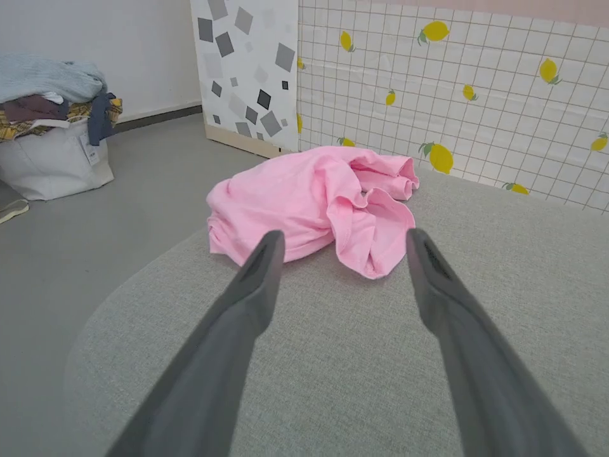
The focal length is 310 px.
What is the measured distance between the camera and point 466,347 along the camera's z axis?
0.064m

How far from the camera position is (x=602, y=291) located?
10.29 inches

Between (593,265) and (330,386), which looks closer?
(330,386)

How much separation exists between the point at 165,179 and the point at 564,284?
4.236ft

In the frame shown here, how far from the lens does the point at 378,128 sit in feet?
3.341

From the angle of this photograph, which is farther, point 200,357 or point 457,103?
point 457,103

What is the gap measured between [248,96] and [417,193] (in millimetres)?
1052

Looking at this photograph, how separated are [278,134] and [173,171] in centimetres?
45.9

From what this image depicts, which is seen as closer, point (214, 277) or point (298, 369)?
point (298, 369)

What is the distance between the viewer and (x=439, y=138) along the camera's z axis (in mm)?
919

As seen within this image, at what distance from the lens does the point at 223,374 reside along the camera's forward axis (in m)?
0.068

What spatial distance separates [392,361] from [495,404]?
0.187m

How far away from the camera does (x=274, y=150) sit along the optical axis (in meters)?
1.338

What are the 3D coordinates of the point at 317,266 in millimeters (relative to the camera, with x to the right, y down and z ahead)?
(13, 37, 304)

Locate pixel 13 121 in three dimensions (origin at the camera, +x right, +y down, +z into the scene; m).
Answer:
(-0.835, -0.307, 0.917)

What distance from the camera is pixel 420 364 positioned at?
22.2cm

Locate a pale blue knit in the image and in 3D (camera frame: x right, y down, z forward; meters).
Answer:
[25,77], at (-0.822, -0.445, 0.929)

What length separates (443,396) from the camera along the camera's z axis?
205mm

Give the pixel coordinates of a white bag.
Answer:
[49, 168]
